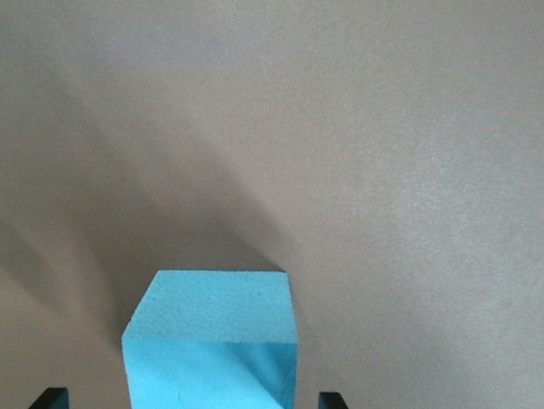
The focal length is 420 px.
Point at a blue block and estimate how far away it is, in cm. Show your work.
Location: (211, 336)
Opposite edges: (126, 372), (294, 377)
Size in the image = √((294 − 126)² + (377 − 372)²) = 168 px
True size ≈ 5.7 cm
Depth = focal length × true size / size in the image = 420 × 5.7 / 168 = 14.2 cm
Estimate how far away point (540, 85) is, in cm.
15.4
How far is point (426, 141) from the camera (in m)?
0.164
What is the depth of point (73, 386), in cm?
22.2
